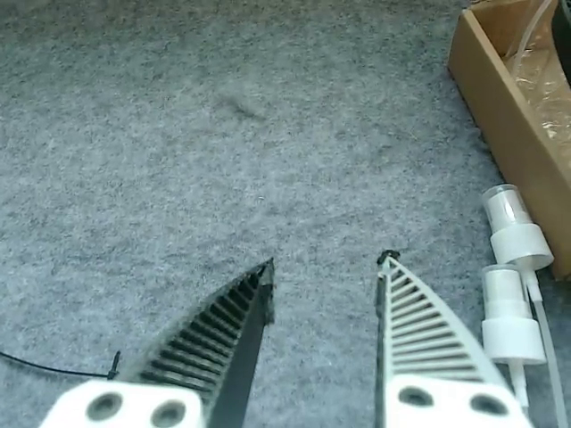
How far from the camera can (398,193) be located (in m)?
0.223

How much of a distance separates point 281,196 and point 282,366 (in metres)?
0.091

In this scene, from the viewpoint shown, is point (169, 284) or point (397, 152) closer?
point (169, 284)

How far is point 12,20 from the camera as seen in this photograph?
1.075ft

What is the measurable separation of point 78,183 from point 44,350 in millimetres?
98

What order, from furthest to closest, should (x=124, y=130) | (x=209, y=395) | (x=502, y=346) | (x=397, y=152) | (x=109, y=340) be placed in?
1. (x=124, y=130)
2. (x=397, y=152)
3. (x=109, y=340)
4. (x=502, y=346)
5. (x=209, y=395)

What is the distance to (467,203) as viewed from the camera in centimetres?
21.6

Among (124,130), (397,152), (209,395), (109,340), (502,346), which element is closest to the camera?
(209,395)

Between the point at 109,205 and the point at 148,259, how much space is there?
46 millimetres

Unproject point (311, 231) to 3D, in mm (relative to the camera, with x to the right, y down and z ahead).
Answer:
(14, 10, 217)

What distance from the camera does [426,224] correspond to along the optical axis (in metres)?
0.213

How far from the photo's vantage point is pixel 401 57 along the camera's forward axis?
270 millimetres

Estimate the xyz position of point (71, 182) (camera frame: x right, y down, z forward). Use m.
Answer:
(-0.130, -0.019, 0.247)

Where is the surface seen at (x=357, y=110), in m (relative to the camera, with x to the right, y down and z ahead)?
(0.045, -0.065, 0.252)

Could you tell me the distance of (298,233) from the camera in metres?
0.217

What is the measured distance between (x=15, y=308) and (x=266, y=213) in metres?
0.141

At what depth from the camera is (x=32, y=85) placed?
0.290 metres

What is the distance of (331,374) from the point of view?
18.3 centimetres

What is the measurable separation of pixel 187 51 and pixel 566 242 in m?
0.260

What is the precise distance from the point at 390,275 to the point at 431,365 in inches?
1.45

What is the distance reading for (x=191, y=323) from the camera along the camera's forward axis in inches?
3.91

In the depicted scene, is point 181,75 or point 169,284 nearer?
point 169,284
